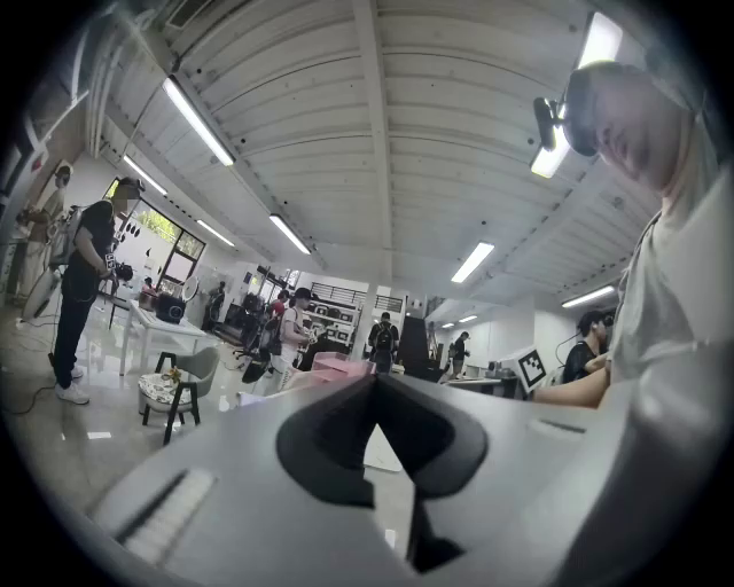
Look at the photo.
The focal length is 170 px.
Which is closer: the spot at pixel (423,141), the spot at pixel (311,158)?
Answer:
The spot at pixel (423,141)
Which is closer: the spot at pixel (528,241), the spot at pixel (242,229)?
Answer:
The spot at pixel (528,241)
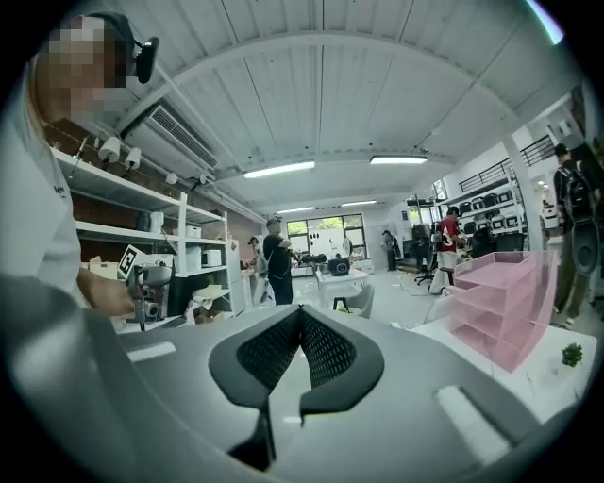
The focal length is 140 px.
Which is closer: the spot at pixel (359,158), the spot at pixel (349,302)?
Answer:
The spot at pixel (349,302)
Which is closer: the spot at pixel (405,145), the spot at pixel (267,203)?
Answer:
The spot at pixel (405,145)
